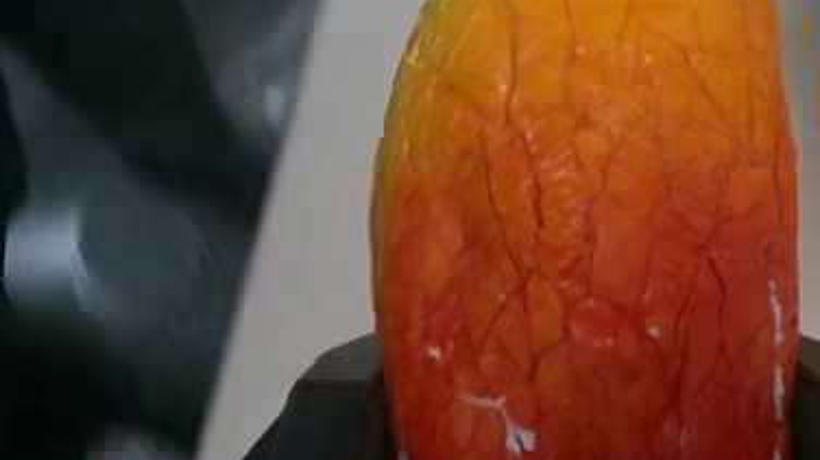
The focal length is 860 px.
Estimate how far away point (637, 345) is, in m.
0.07
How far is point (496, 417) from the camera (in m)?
0.07
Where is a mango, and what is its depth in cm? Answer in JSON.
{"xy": [592, 343], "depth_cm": 6.6}
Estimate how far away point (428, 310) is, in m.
0.07
